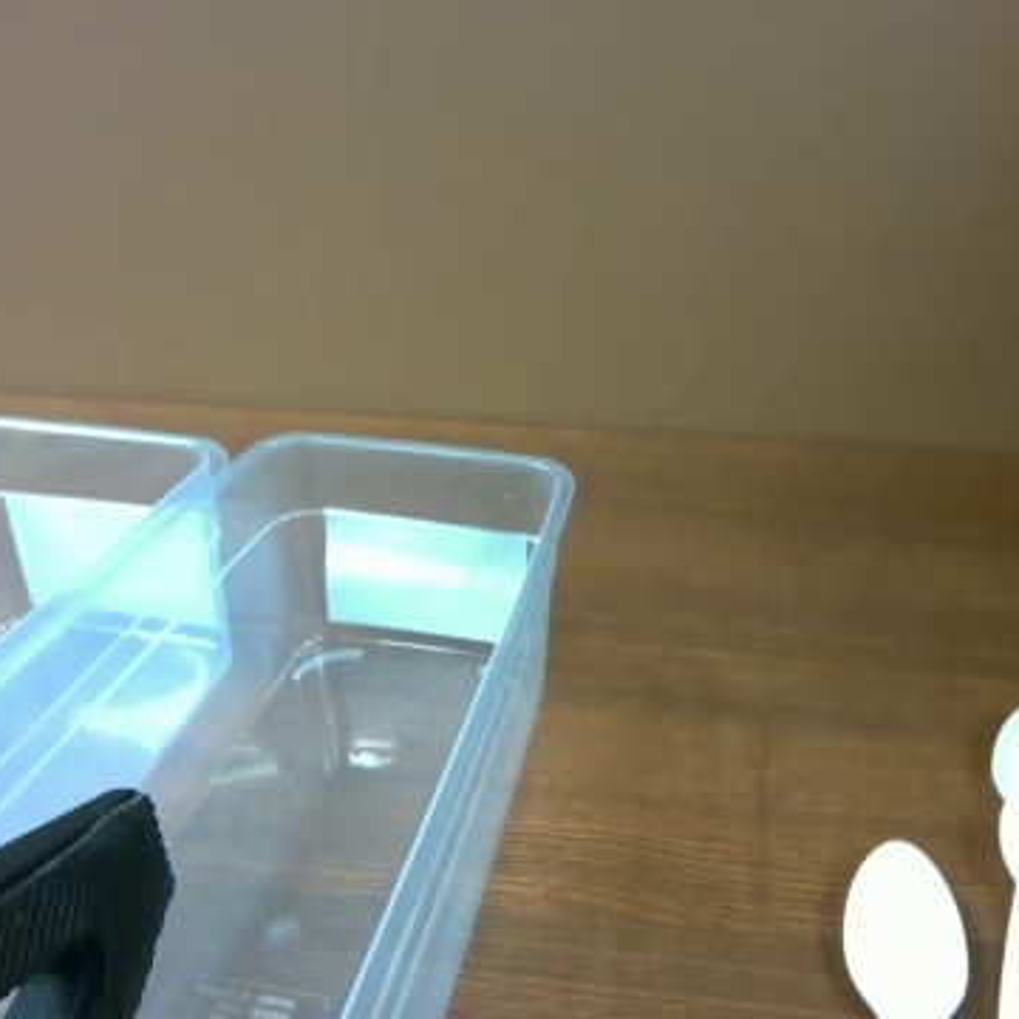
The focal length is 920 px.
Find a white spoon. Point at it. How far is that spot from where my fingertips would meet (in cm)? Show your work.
Where the fingertips would meet: at (606, 843), depth ≈ 9.5 cm
White spoon: at (904, 921), depth ≈ 28.6 cm
Forward = object depth − fingertip depth = 28.6 − 9.5 = 19.1 cm
Right of the fingertips ≈ 9.3 cm
Down from the fingertips ≈ 9.5 cm
Total distance = √(forward² + right² + down²) = √(19.1² + 9.3² + 9.5²) = 23.3 cm
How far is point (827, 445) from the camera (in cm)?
62.6
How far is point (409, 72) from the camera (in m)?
0.534
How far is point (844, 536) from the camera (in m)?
0.520
